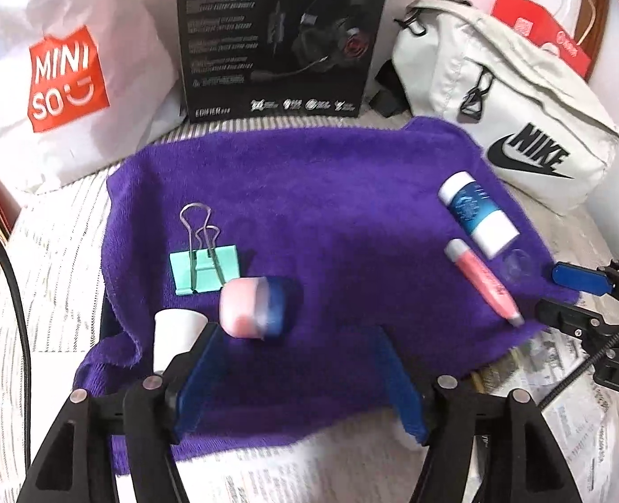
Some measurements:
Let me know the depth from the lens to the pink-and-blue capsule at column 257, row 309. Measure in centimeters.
~13.9 centimeters.
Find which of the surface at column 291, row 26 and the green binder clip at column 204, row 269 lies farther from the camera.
The surface at column 291, row 26.
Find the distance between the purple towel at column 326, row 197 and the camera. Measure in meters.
~0.217 meters.
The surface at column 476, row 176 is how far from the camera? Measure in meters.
~0.241 meters.
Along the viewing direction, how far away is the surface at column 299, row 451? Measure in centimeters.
~11.8 centimeters.
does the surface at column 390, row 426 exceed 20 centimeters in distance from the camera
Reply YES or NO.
NO.
